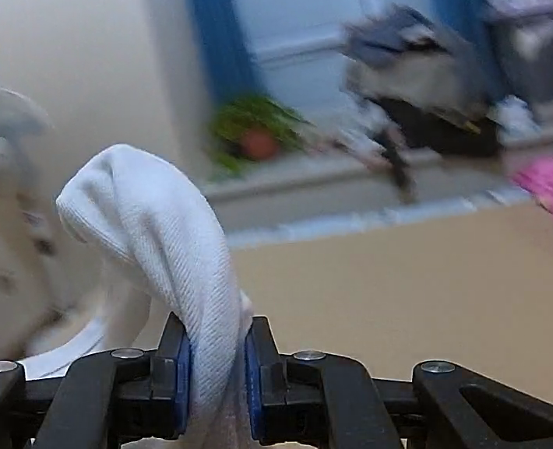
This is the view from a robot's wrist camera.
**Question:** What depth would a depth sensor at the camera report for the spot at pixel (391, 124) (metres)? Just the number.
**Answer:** 2.11

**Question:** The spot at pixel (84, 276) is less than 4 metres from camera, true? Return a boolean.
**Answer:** True

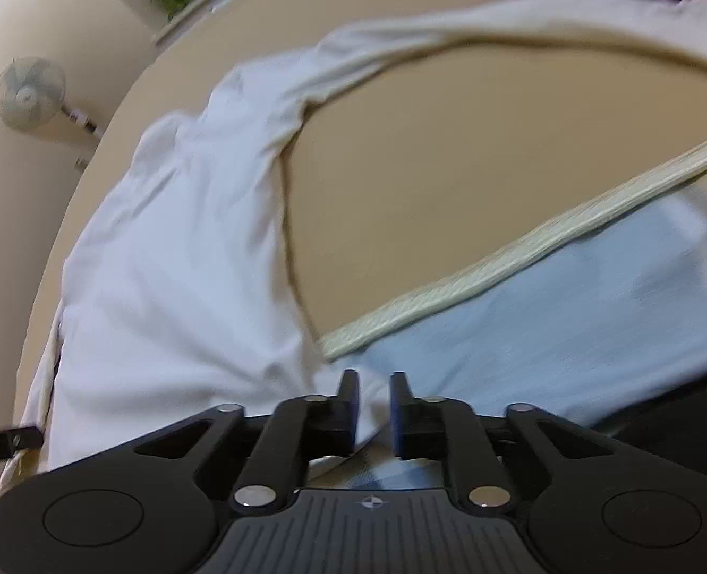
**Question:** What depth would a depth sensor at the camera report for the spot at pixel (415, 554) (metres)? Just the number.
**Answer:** 0.04

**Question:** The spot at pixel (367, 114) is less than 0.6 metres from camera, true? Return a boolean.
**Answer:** True

